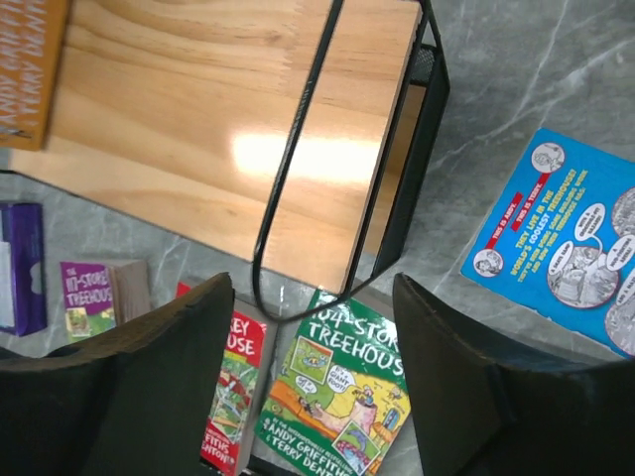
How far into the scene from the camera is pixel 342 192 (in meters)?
0.205

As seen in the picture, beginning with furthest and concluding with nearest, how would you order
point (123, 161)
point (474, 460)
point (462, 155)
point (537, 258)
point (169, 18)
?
point (462, 155) > point (537, 258) > point (123, 161) > point (169, 18) > point (474, 460)

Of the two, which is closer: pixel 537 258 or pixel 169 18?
pixel 169 18

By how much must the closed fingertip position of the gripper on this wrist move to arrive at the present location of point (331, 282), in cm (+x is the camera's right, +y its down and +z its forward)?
(0.9, 0.7, 6.3)

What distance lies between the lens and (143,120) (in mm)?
249

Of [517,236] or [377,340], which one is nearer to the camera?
[517,236]

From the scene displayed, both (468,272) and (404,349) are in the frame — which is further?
(468,272)

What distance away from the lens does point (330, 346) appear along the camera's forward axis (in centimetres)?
37.5

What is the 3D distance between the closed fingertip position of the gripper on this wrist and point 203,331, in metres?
0.047

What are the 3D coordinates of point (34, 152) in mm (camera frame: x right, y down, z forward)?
(-219, -63, 290)

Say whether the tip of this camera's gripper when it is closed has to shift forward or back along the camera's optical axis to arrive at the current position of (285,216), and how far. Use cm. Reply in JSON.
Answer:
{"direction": "forward", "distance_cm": 6.9}

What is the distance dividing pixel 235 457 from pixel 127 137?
1.182 ft

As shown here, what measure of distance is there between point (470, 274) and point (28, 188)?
1.985 feet

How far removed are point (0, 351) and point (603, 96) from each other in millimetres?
849

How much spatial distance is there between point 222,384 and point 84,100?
0.314 meters

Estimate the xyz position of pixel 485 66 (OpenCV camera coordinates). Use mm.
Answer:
(134, -141, 323)

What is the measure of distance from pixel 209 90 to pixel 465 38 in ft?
0.743

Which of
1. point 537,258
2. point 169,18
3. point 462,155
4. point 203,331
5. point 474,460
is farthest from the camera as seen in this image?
point 462,155

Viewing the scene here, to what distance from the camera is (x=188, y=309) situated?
10.3cm

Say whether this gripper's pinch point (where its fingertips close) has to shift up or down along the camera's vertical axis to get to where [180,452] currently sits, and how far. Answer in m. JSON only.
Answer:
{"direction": "down", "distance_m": 0.036}

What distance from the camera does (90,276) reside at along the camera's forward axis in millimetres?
478

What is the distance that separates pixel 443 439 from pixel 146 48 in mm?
266

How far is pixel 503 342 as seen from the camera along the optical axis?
0.272 feet

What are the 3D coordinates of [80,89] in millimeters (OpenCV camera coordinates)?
(-169, -101, 267)

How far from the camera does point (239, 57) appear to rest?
21.9 centimetres

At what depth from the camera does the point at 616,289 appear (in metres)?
0.284

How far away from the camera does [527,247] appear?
303mm
